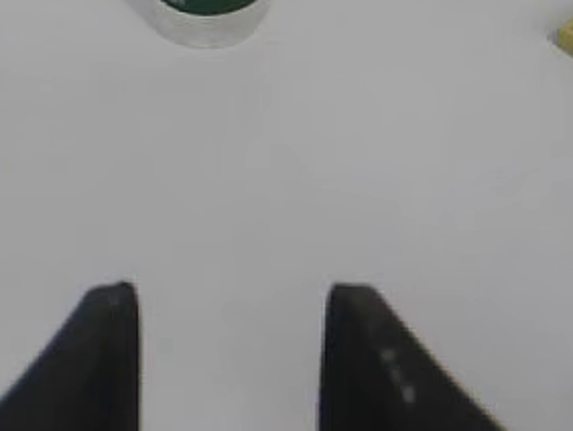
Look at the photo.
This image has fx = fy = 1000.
1. How far is the spot at (427, 214) from where the picture was taken?
Maybe 41.3 cm.
2. What's the distance from my viewpoint to the spot at (224, 167)?
Approximately 42.2 cm.
3. From where the camera sits, does the spot at (448, 224) lie nearer than the spot at (478, 17)?
Yes
